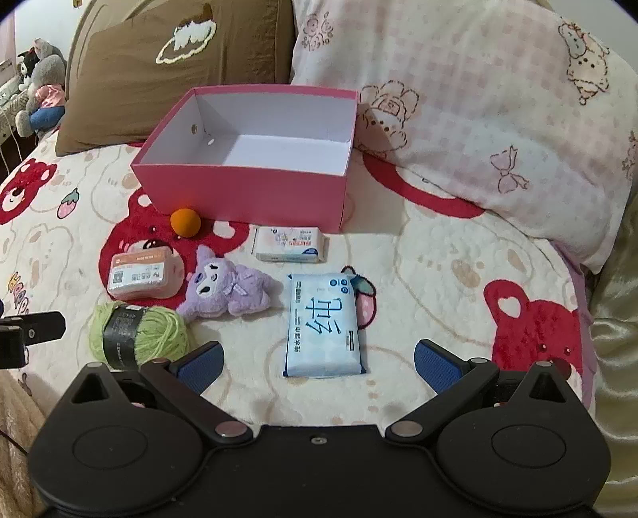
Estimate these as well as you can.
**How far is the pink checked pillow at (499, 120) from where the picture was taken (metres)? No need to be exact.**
Approx. 0.32 m.

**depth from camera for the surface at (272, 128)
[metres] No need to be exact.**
Approx. 0.45 m.

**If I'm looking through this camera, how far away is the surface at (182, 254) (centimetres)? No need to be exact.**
Approx. 36 cm.

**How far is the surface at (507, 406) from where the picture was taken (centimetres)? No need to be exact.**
Approx. 6 cm.

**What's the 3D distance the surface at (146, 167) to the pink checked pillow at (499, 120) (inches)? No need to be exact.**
Approx. 19 in.

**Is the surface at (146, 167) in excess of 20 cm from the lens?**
Yes.

